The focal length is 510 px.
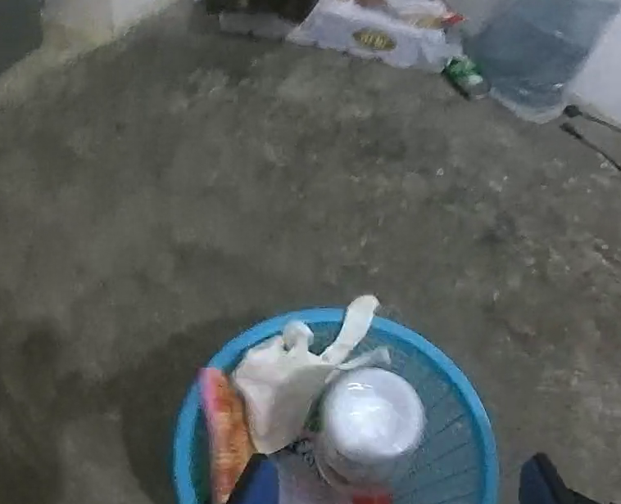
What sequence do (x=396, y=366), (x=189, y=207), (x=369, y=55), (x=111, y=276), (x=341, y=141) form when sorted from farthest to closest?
1. (x=369, y=55)
2. (x=341, y=141)
3. (x=189, y=207)
4. (x=111, y=276)
5. (x=396, y=366)

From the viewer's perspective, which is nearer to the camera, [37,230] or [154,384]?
[154,384]

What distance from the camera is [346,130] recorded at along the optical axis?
2.977 feet

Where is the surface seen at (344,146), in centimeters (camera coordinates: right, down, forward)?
(5.6, -18.7, 88.0)

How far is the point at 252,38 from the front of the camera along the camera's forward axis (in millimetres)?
1057

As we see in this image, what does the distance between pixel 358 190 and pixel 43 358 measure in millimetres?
539

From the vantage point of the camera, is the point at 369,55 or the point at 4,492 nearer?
the point at 4,492

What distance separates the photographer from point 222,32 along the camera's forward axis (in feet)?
3.466

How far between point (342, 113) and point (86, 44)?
23.70 inches

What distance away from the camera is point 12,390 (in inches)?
21.60

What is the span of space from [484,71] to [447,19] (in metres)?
0.154

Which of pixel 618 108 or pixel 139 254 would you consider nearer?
pixel 139 254

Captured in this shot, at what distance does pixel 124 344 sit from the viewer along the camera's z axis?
609mm

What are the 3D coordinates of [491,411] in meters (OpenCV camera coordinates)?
(0.242, 0.212, 0.624)

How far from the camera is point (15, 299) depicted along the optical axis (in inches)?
24.50

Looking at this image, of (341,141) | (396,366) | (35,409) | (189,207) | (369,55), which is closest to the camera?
(396,366)

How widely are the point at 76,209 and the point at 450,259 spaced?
58.6 centimetres

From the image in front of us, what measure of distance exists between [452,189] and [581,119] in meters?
0.549

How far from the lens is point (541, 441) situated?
1.988 feet

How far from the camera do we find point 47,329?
1.984ft

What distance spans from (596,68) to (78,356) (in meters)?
1.279

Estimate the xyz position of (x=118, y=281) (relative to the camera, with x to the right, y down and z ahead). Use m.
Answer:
(-0.265, 0.031, 0.660)

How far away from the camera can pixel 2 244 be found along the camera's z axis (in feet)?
2.196
